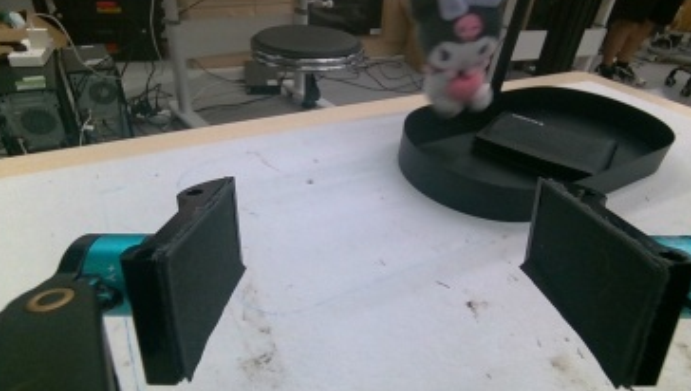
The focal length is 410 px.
Q1. Order the tray @ (x=439, y=175) and point (x=395, y=54) by distance to the camera: which is closest? Answer in JSON.
A1. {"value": "tray @ (x=439, y=175)"}

Q2. For this image, determine the depth of point (x=676, y=376). [m] Answer in JSON.
A2. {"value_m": 0.204}

Q3. Which has the lower depth value, the wallet @ (x=543, y=141) or point (x=536, y=384)? Answer in JSON.
A3. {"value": "point (x=536, y=384)"}

Q4. Which has the larger depth value, point (x=653, y=219) or point (x=549, y=54)? Answer in JSON.
A4. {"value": "point (x=549, y=54)"}

Q5. which is deeper point (x=323, y=304) or point (x=638, y=196)
Answer in JSON.
A5. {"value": "point (x=638, y=196)"}

